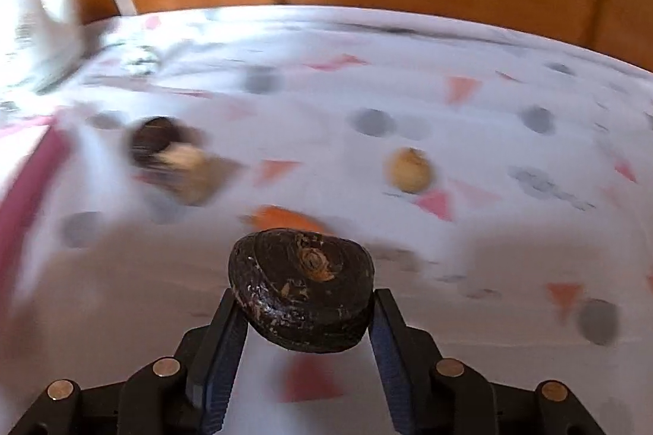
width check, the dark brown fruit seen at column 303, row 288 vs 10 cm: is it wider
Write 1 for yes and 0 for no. 0
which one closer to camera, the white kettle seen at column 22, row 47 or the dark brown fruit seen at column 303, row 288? the dark brown fruit
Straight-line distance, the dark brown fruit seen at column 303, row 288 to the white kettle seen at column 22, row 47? around 46.4 cm
